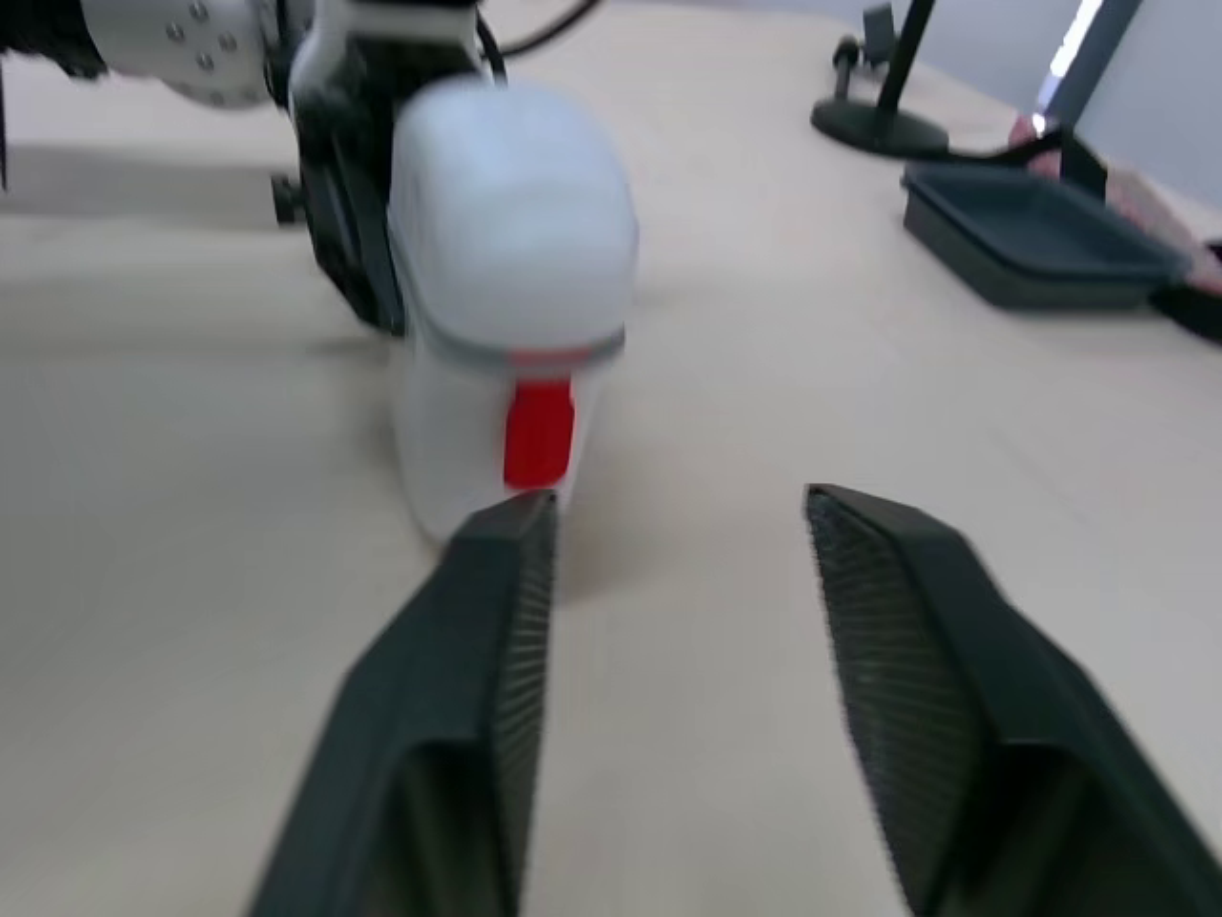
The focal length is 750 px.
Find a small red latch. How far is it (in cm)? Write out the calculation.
Position in the image: (539, 434)
Edges: (506, 433), (573, 433)
Size in the image = 573 − 506 = 67 px
True size ≈ 1.5 cm
Depth = focal length × true size / size in the image = 750 × 1.5 / 67 = 16.8 cm
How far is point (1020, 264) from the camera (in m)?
0.34
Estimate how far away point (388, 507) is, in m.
0.21
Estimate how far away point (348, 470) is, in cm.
21.8
